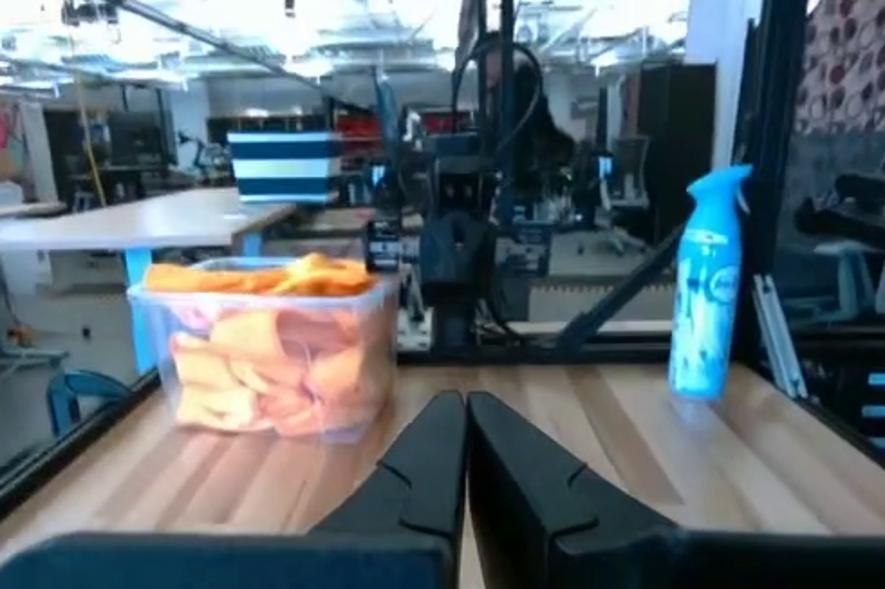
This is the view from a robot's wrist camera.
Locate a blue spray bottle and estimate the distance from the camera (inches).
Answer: [708, 277], 23.6 in
